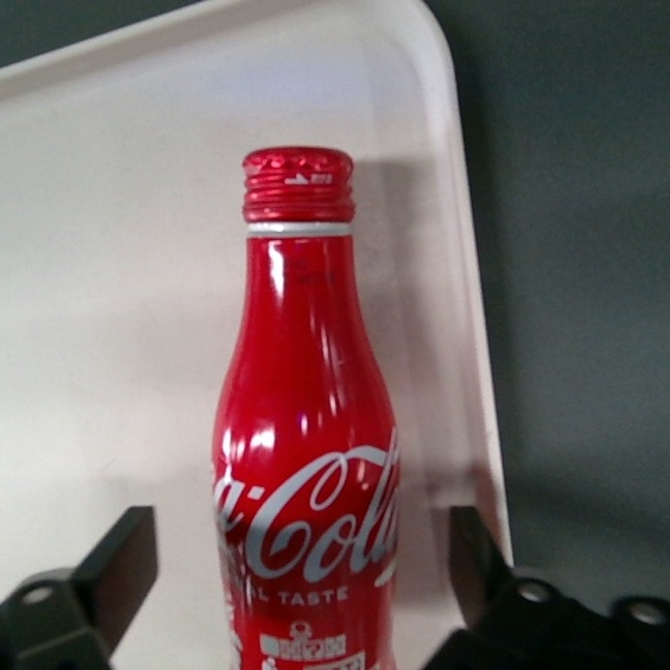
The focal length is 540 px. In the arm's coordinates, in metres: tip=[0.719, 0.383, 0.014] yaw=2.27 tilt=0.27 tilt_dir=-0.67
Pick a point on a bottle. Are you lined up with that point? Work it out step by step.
Bottle: pixel (303, 476)
Where the gripper would land: (296, 520)
Offset right in the image ≈ 0.007 m
Offset up in the image ≈ 0.021 m
Image right, in the arm's axes = (cos(yaw), sin(yaw)) = (cos(2.27), sin(2.27)) = (-0.644, 0.765)
Image up, in the arm's axes = (-sin(yaw), cos(yaw)) = (-0.765, -0.644)
Move = offset right × image right + offset up × image up = 0.007 × (-0.644, 0.765) + 0.021 × (-0.765, -0.644) = (-0.021, -0.008) m
New position = tip + move = (0.719, 0.383) + (-0.021, -0.008) = (0.698, 0.375) m
Distance to move = √((-0.021)² + (-0.008)²) = 0.022 m
Lined up (within 0.02 m)? 0.022 ≥ 0.02, so no
